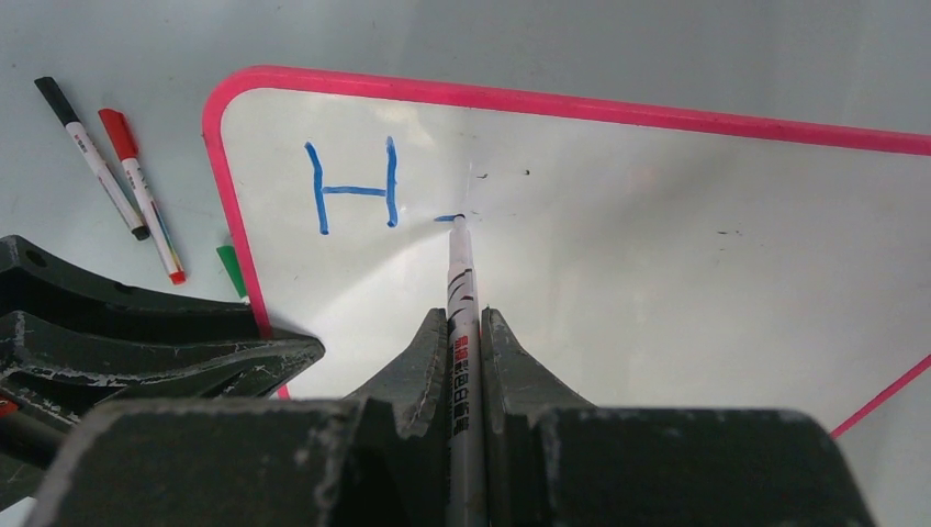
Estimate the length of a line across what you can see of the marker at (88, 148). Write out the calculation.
Actual size: about 14.2 cm
Edge pixels: (42, 77), (146, 238)
Size in the image = sqrt((146 - 42)^2 + (238 - 77)^2) = 192 px
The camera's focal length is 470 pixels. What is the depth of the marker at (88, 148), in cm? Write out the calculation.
Distance = focal length * actual size / size in the image = 470 * 14.2 / 192 = 34.8 cm
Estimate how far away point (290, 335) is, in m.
0.232
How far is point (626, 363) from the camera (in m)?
0.253
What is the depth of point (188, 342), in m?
0.206
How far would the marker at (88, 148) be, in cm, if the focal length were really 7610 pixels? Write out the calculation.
Distance = focal length * actual size / size in the image = 7610 * 14.2 / 192 = 562.8 cm
